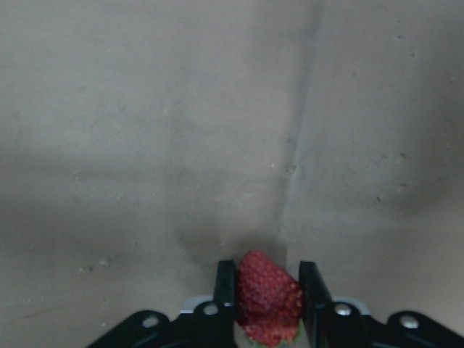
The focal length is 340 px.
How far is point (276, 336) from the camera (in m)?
0.13
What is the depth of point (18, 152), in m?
0.13
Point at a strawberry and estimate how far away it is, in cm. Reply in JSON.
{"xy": [270, 293], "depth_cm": 13.4}
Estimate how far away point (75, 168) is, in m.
0.14
